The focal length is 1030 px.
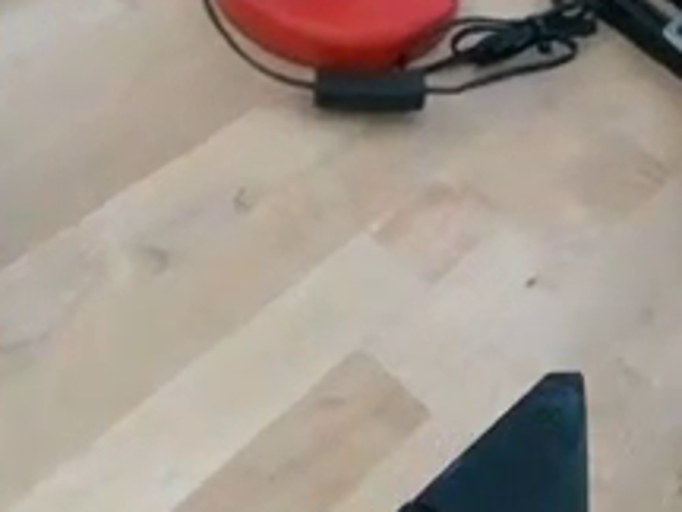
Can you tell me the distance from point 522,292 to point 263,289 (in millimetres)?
130

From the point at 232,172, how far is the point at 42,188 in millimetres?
89

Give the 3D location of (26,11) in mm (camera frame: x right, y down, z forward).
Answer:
(-166, -134, 603)

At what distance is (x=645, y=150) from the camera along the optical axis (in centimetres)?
59.3

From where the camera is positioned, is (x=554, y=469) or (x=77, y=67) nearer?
(x=554, y=469)

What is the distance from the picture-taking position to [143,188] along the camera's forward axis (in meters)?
0.55

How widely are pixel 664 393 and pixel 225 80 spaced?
0.29 meters

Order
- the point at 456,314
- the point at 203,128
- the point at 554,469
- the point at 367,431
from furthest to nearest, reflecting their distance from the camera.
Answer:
the point at 203,128 > the point at 456,314 > the point at 367,431 > the point at 554,469

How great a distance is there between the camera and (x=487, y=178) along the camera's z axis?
569 mm

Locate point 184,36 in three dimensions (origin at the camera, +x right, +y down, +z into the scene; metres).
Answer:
(-0.084, -0.124, 0.605)

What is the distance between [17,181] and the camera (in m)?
0.54

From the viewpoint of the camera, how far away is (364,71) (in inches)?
23.27

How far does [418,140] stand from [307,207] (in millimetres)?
78

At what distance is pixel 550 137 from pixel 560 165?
0.02 meters

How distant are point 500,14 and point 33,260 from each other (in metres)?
0.31

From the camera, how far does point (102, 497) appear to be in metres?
0.46

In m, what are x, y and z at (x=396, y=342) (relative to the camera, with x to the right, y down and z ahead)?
(0.029, 0.042, 0.508)

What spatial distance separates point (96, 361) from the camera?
19.38 inches

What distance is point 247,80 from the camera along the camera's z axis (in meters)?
0.59

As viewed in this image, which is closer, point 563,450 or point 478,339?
point 563,450

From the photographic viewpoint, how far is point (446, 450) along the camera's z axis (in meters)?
0.48

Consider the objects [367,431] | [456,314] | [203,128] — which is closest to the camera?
[367,431]

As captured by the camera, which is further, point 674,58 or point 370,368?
point 674,58
